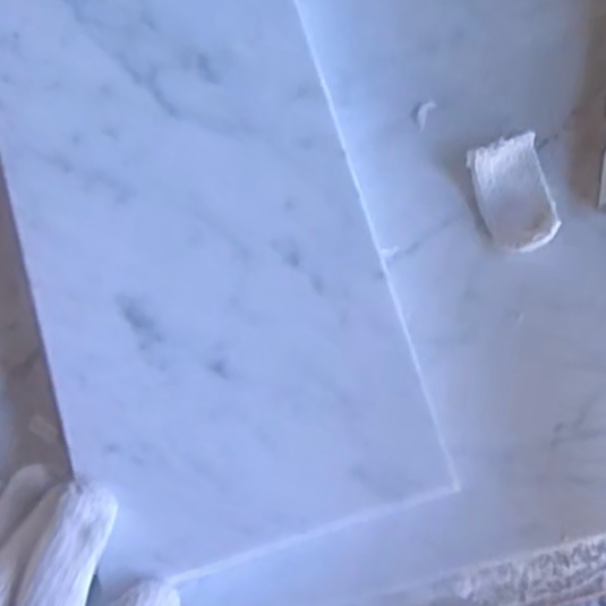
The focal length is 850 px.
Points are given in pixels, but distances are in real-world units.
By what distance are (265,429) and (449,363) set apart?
0.093m

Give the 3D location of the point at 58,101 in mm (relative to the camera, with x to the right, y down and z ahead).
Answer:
(-111, -93, 408)

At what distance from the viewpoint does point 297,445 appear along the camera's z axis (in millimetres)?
358

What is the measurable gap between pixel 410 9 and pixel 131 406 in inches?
9.57

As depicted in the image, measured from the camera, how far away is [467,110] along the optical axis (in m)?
0.417

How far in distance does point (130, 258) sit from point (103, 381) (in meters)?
0.055

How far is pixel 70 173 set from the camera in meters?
0.399

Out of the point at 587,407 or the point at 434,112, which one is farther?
the point at 434,112

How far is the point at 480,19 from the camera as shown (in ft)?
1.410

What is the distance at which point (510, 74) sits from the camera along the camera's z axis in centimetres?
41.9

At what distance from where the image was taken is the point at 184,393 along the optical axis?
36.7 cm

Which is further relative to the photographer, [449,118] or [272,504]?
[449,118]

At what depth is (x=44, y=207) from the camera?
1.301ft

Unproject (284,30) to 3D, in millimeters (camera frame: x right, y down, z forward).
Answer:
(-7, -129, 406)

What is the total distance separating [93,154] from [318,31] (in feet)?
0.424

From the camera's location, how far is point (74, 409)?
1.223 feet

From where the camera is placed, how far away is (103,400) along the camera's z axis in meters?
0.372

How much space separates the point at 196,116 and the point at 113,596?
0.699ft

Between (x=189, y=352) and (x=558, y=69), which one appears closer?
(x=189, y=352)

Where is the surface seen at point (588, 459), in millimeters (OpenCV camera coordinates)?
(132, 72, 376)

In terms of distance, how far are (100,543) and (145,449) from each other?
4.1 centimetres
